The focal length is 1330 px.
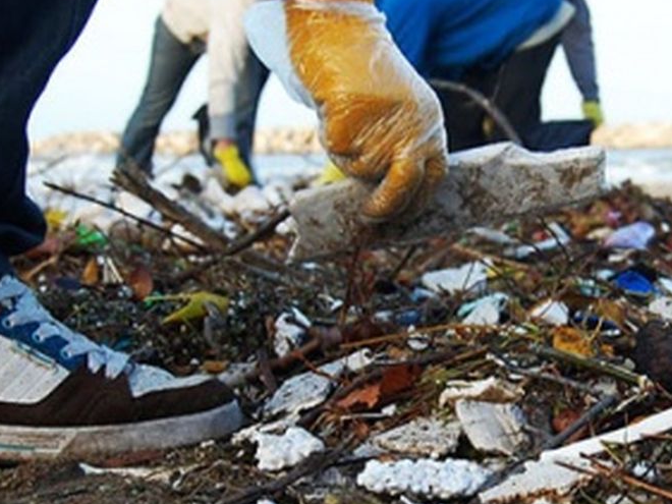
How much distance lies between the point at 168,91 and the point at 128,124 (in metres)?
0.36

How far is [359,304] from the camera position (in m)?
2.97

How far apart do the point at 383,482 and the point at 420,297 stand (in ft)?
4.18

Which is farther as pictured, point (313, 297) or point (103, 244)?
point (103, 244)

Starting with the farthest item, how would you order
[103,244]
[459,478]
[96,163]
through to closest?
1. [96,163]
2. [103,244]
3. [459,478]

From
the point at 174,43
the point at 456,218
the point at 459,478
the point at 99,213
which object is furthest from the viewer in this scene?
the point at 174,43

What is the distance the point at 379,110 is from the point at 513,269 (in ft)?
2.77

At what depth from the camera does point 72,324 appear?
304 centimetres

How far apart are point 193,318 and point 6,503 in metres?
0.98

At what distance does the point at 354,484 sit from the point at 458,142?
216 inches

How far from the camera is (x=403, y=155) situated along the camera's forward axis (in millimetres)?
2654

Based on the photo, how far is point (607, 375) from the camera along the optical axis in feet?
7.56

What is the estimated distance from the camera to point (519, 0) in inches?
294

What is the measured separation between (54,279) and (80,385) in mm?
1700

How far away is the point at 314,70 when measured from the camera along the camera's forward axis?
105 inches

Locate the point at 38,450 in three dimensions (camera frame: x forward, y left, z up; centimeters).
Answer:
(226, 49, -33)

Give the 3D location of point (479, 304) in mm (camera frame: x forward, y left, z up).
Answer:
(2881, -310, -115)

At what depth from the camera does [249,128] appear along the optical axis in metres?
9.23

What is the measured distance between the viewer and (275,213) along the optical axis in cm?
415

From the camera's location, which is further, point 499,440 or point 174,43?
point 174,43

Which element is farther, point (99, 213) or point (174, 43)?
point (174, 43)

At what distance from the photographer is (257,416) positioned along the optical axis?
8.25 feet

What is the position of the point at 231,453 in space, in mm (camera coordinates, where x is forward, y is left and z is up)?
(2298, 177, -344)
